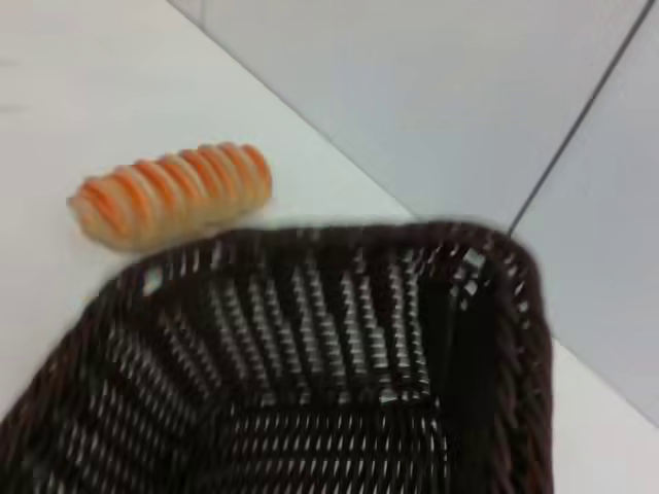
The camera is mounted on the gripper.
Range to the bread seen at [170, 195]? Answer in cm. 42.3 centimeters.
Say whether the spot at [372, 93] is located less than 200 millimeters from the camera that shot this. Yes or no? No.
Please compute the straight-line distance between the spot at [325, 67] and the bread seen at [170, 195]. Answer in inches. 7.2 inches.
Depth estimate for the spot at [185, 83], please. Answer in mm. 579 millimeters.
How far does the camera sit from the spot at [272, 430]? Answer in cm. 36.8 centimeters.
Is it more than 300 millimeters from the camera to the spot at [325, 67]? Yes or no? Yes.
